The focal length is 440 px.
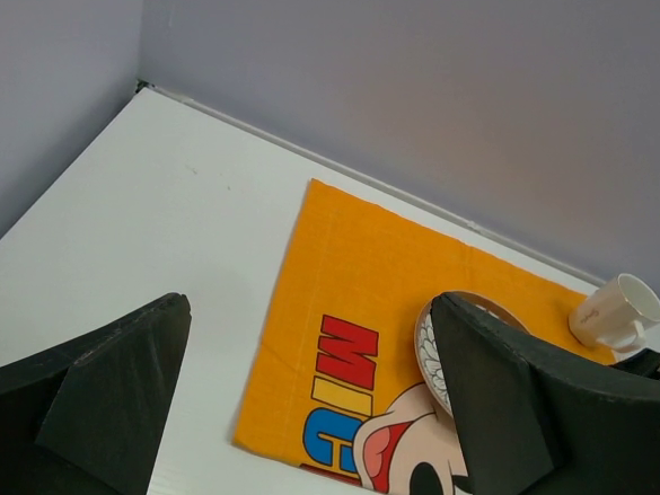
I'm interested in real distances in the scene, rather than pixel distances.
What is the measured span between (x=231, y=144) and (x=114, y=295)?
0.31 metres

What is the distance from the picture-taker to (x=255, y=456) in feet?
1.34

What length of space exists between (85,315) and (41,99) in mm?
239

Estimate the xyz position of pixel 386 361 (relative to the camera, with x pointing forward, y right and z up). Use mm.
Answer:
(528, 68, -137)

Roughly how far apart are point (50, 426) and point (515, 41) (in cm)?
65.8

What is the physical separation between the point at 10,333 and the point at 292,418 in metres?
0.27

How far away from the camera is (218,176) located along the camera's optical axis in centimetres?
61.3

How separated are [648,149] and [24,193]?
847 millimetres

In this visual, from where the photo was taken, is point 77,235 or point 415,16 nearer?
point 77,235

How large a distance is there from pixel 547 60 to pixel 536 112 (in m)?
0.08

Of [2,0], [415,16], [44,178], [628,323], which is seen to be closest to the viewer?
[2,0]

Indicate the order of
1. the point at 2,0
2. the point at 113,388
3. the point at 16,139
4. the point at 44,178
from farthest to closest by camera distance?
the point at 44,178, the point at 16,139, the point at 2,0, the point at 113,388

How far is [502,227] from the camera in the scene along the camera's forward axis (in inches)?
31.61

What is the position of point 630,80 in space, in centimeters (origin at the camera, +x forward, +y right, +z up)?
(59.3, 40.5, 22.5)

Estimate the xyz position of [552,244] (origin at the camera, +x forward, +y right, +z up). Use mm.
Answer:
(813, 411, 6)

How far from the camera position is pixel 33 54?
42.6 cm

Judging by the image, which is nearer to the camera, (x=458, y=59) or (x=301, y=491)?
(x=301, y=491)

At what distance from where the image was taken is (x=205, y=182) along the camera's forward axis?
23.52 inches

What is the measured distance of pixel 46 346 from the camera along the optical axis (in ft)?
1.29

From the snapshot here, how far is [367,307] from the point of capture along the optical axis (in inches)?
22.33

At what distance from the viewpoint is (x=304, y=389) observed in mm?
465

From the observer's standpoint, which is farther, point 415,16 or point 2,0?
point 415,16

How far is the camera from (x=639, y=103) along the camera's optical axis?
611 mm
